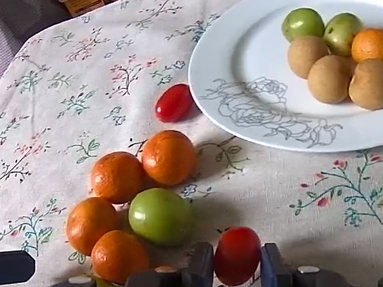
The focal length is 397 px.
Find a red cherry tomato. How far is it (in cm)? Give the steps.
Pixel: (237, 255)
Edges: (237, 226), (237, 285)
Span in the image = 285 - 226 = 59 px
True span ≈ 2.2 cm
Depth = focal length * true span / span in the image = 397 * 2.2 / 59 = 14.8 cm
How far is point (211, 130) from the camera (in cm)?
25.3
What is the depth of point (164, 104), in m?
0.263
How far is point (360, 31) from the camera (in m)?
0.227
